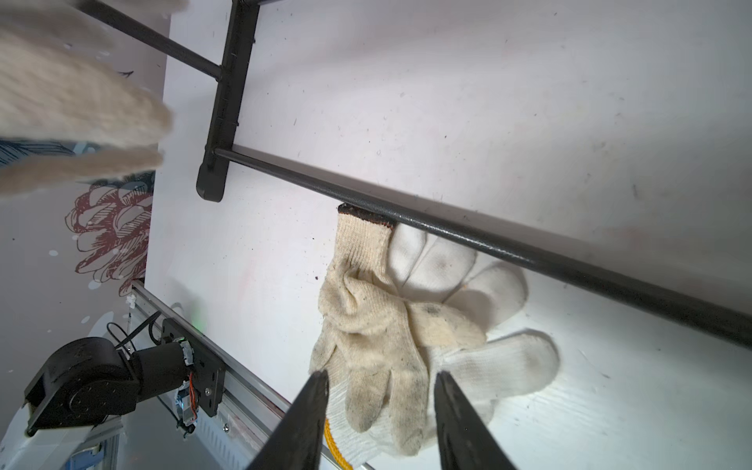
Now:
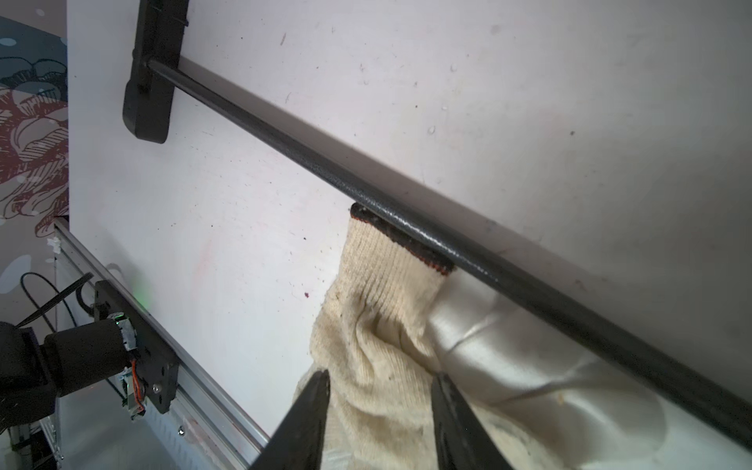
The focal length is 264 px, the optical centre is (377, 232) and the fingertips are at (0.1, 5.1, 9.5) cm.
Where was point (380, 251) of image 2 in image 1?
[357, 230]
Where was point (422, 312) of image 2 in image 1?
[383, 258]
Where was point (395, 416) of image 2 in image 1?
[369, 324]
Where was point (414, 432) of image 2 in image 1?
[382, 333]
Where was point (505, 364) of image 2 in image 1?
[433, 277]
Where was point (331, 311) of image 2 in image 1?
[331, 279]
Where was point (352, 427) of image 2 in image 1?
[346, 347]
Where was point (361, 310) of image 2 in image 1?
[347, 268]
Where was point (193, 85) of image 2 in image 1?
[242, 157]
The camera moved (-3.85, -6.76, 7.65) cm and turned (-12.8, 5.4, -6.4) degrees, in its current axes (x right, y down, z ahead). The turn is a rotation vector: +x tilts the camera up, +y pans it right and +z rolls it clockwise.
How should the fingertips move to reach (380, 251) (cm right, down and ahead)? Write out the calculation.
Match in image 1: (357, 230)
Lens distortion: small
Corrected for the turn = (357, 230) rotated by (12.8, -5.4, 6.4) degrees = (334, 166)
Disparity in y = 166 - 251 = -85 px
Pixels from centre = 166 - 232 = -66 px
Depth = (focal length × move down - pixels from centre × move ahead) / disparity = (264 × (-6.76) - (-66) × 7.65) / (-85) = (-1784.64 - (-504.9)) / (-85) = -1279.74 / (-85) = 15.1 cm
Right of the camera = (x - centre x) × depth / focal length = (380 - 377) × 15.1 / 264 = 0.2 cm
Down from the camera = (y - centre y) × depth / focal length = (251 - 232) × 15.1 / 264 = 1.1 cm
Offset = (right, down, depth) - fingertips = (0.2, 1.1, 15.1) - (0.1, 5.1, 9.5) = (0.1, -4.0, 5.6) cm
Would closing now pinch that exact spot? no
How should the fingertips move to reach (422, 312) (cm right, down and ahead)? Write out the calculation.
Match in image 1: (383, 258)
Lens distortion: small
Corrected for the turn = (383, 258) rotated by (12.8, -5.4, 6.4) degrees = (358, 198)
Disparity in y = 198 - 312 = -114 px
Pixels from centre = 198 - 232 = -34 px
Depth = (focal length × move down - pixels from centre × move ahead) / disparity = (264 × (-6.76) - (-34) × 7.65) / (-114) = (-1784.64 - (-260.1)) / (-114) = -1524.54 / (-114) = 13.4 cm
Right of the camera ≈ 2.3 cm
Down from the camera ≈ 3.8 cm
Offset = (right, down, depth) - fingertips = (2.3, 3.8, 13.4) - (0.1, 5.1, 9.5) = (2.2, -1.3, 3.9) cm
Would closing now pinch that exact spot? no
